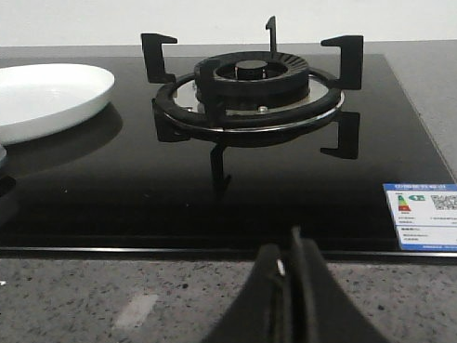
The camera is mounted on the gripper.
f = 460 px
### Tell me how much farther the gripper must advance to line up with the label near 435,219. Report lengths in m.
around 0.125 m

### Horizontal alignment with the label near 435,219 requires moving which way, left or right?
right

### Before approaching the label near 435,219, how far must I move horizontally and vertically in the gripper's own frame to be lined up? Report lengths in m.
0.081 m to the right, 0.052 m down

